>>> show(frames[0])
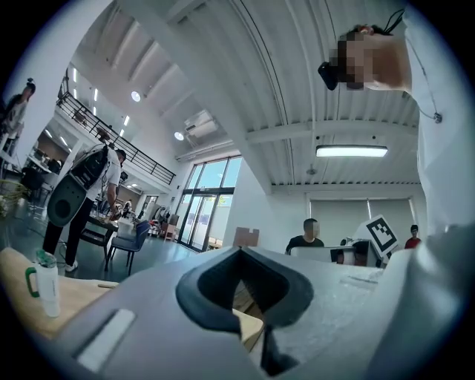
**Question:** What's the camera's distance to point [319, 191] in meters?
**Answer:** 2.68 m from the camera.

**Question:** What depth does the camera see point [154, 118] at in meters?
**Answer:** Approximately 4.67 m.

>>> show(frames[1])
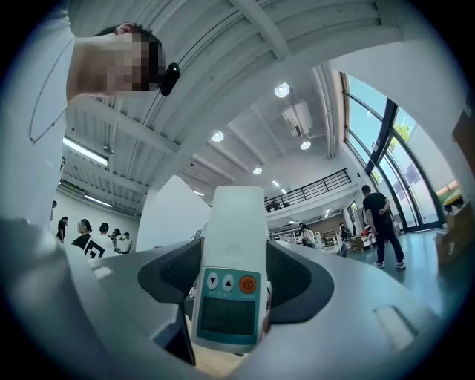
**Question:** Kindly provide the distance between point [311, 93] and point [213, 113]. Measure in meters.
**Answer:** My estimate is 4.35 m.

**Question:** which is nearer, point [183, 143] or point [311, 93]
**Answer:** Going with point [183, 143].

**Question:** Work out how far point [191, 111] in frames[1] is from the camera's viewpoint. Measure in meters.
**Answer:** I'd say 1.23 m.

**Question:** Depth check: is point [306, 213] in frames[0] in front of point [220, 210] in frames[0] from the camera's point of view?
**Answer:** Yes

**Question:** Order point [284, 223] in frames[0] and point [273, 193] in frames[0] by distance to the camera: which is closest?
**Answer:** Point [284, 223] in frames[0] is in front.

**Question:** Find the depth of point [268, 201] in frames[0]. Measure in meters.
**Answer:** 3.23 m from the camera.

